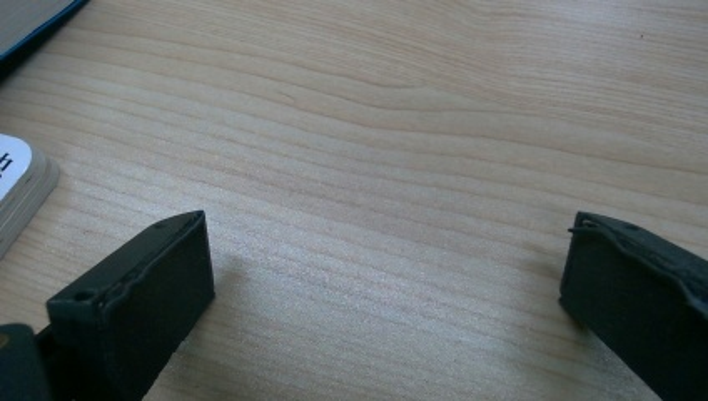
distance from camera to the surface at 27,239	0.103 m
distance from camera to the surface at 353,164	0.113 m
distance from camera to the surface at 55,126	0.121 m
distance from camera to the surface at 356,65	0.132 m
distance from camera to the surface at 623,231	0.069 m
distance from camera to the surface at 682,208	0.106 m
measured depth of the surface at 293,206	0.107 m
